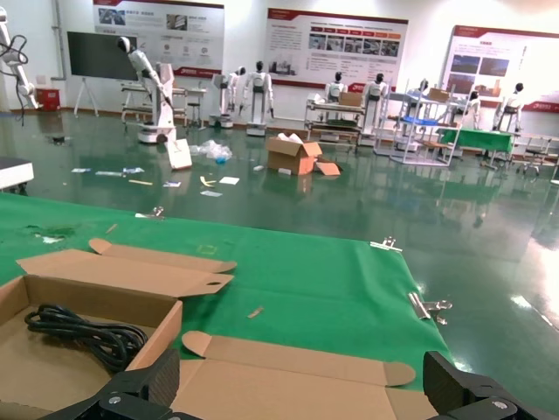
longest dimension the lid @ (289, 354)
Maybe 28 cm.

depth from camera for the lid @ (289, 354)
It's about 45 cm away.

